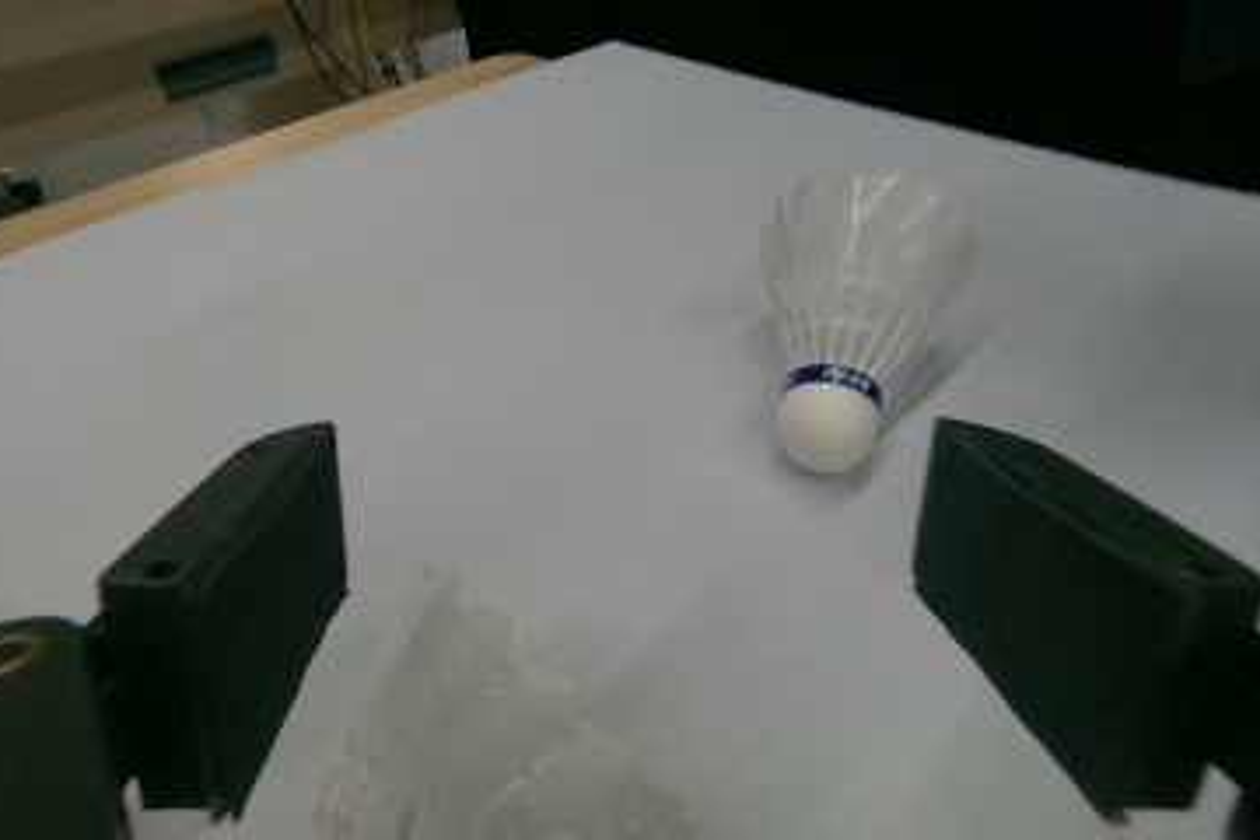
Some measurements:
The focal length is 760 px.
Guess the length of the shuttlecock at (866, 236). Answer: around 7.4 cm
Let me know whether the shuttlecock at (866, 236) exceeds 6.5 cm in width. Answer: No
Please report the distance between the lens and the shuttlecock at (866, 236). Answer: It's roughly 20.6 cm from the lens.
